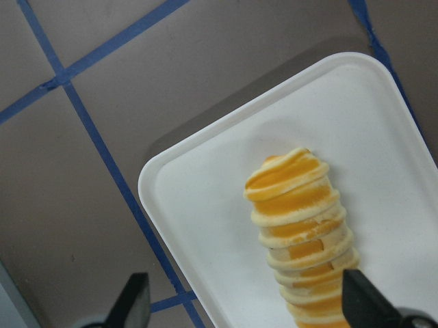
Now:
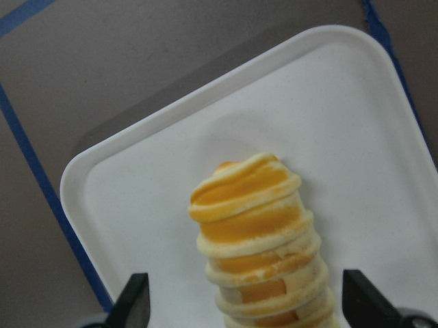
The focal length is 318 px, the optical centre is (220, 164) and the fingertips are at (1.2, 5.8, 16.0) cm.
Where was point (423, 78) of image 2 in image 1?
[416, 85]
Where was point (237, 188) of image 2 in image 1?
[283, 174]
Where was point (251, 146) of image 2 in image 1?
[288, 143]
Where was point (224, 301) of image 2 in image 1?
[275, 261]
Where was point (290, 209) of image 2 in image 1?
[323, 187]
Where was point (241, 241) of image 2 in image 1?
[288, 212]
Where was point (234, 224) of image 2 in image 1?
[282, 200]
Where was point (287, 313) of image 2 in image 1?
[325, 264]
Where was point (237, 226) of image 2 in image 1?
[285, 202]
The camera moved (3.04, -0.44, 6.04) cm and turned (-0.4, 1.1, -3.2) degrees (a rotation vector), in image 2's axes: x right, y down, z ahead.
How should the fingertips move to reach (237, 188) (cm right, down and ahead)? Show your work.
Match in image 1: (283, 174)
Lens distortion: small
With the camera's turn undone = (283, 174) rotated by (0.4, -1.1, 3.2) degrees = (276, 175)
Parallax in x = 276 − 237 = 39 px
Pixels from centre = 276 − 220 = 56 px
Depth = (focal length × move right − pixels from centre × move ahead) ÷ parallax = (318 × 3.04 − 56 × 6.04) ÷ 39 = (966.72 − 338.24) ÷ 39 = 628.48 ÷ 39 = 16.1 cm
Right of the camera = (x − centre x) × depth ÷ focal length = (237 − 220) × 16.1 ÷ 318 = 0.9 cm
Down from the camera = (y − centre y) × depth ÷ focal length = (188 − 164) × 16.1 ÷ 318 = 1.2 cm
Offset = (right, down, depth) − fingertips = (0.9, 1.2, 16.1) − (1.2, 5.8, 16.0) = (-0.3, -4.6, 0.1) cm
Between the fingers? no
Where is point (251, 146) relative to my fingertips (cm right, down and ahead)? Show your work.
Match in image 1: (288, 143)
Lens distortion: small
With the camera's turn undone = (288, 143) rotated by (0.4, -1.1, 3.2) degrees = (283, 145)
Parallax in x = 283 − 251 = 32 px
Pixels from centre = 283 − 220 = 63 px
Depth = (focal length × move right − pixels from centre × move ahead) ÷ parallax = (318 × 3.04 − 63 × 6.04) ÷ 32 = (966.72 − 380.52) ÷ 32 = 586.2 ÷ 32 = 18.3 cm
Right of the camera = (x − centre x) × depth ÷ focal length = (251 − 220) × 18.3 ÷ 318 = 1.8 cm
Down from the camera = (y − centre y) × depth ÷ focal length = (146 − 164) × 18.3 ÷ 318 = -1.0 cm
Offset = (right, down, depth) − fingertips = (1.8, -1.0, 18.3) − (1.2, 5.8, 16.0) = (0.6, -6.8, 2.3) cm
Between the fingers? no
